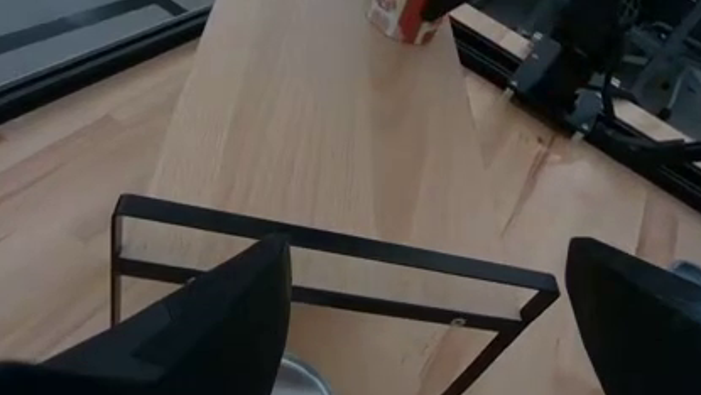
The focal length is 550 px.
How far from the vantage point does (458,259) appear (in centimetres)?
25.7

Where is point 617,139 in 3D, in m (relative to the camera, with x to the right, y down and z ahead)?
(0.354, -0.077, 0.697)

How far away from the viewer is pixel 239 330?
0.257 feet

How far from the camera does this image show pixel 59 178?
43.7 centimetres

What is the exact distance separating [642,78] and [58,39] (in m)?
2.613

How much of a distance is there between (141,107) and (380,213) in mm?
306

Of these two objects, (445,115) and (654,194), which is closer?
(445,115)

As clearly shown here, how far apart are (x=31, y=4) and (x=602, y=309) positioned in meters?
2.230

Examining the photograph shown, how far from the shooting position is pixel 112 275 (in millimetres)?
248

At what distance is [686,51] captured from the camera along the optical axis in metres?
2.787

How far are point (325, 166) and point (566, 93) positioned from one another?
489mm

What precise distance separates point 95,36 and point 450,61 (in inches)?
70.06

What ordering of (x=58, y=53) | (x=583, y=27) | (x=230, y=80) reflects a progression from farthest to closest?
(x=58, y=53), (x=583, y=27), (x=230, y=80)

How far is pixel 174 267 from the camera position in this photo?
0.815ft

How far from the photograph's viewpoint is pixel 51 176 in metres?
0.436

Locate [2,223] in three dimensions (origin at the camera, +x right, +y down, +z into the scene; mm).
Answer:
(-243, 18, 399)

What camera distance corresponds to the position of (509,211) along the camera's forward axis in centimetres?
56.9

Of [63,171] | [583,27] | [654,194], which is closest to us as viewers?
[63,171]

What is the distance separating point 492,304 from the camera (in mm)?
285

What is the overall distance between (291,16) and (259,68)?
0.079 metres

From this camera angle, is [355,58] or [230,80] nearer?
[230,80]

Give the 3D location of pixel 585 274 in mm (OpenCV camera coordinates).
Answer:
(43, 14, 97)
